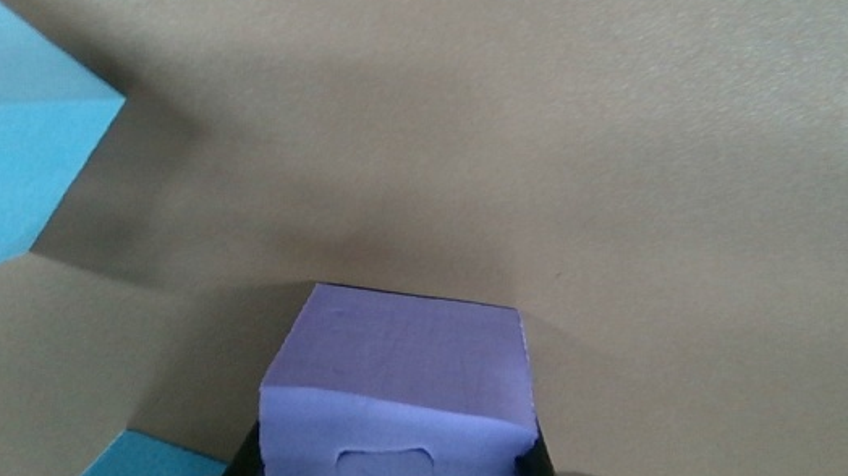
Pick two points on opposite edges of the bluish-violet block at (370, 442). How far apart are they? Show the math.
Physical size: about 5.7 cm
Endpoints: (261, 439), (529, 447)
Size in the image = sqrt((529 - 261)^2 + (447 - 439)^2) = 268 px
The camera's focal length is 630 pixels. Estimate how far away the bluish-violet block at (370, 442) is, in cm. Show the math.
Distance from the camera = focal length * physical size / size in the image = 630 * 5.7 / 268 = 13.4 cm
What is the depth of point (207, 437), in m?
0.198
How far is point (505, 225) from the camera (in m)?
0.179
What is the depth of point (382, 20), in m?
0.170
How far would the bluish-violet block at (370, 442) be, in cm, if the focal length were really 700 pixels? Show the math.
Distance from the camera = focal length * physical size / size in the image = 700 * 5.7 / 268 = 14.9 cm
